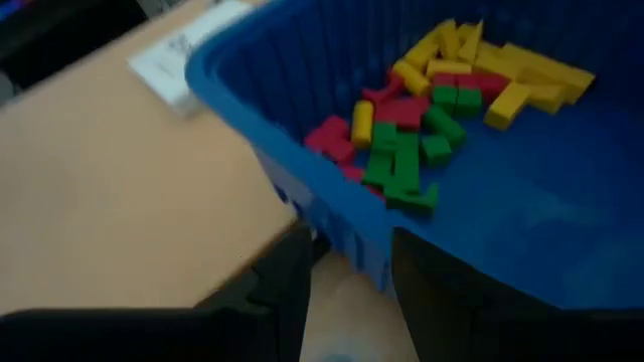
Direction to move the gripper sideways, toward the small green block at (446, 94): right.
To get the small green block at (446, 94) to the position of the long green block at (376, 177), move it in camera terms 10 cm left, 12 cm down and 4 cm back.
